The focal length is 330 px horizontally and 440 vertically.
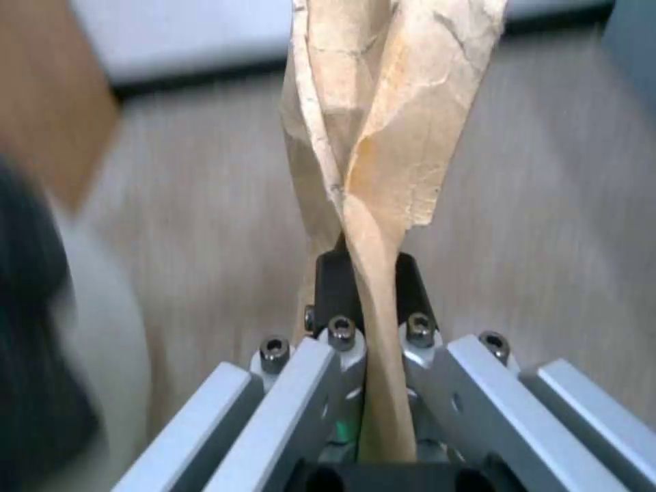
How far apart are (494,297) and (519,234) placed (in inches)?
3.17

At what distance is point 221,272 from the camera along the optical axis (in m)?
0.424

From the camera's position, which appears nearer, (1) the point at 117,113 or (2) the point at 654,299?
(2) the point at 654,299

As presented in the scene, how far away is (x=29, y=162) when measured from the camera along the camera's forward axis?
0.432m

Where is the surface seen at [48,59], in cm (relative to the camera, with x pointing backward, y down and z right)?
(-47.2, -20.4, -40.2)

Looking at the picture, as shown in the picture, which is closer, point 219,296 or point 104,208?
point 219,296

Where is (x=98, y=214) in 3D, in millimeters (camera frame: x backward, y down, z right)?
(-504, -40, -353)

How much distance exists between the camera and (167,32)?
54.1cm

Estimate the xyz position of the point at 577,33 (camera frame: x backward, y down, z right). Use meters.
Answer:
(-0.544, -0.268, 0.410)

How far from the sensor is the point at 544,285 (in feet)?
1.196

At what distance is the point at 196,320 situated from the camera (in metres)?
0.394

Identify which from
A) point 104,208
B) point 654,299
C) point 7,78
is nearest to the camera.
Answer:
point 654,299

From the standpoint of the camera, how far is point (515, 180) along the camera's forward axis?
17.40 inches

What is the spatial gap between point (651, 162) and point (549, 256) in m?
0.191

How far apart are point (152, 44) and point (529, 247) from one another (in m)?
0.614

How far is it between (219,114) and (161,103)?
0.113m

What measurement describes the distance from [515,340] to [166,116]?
0.617 m

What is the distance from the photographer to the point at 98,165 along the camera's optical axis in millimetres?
548

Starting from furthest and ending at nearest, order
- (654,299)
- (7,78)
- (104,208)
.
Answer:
(104,208), (7,78), (654,299)

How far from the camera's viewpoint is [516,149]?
469mm

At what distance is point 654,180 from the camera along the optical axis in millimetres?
413

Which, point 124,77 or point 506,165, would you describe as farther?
point 124,77

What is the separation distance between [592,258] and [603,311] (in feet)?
0.173
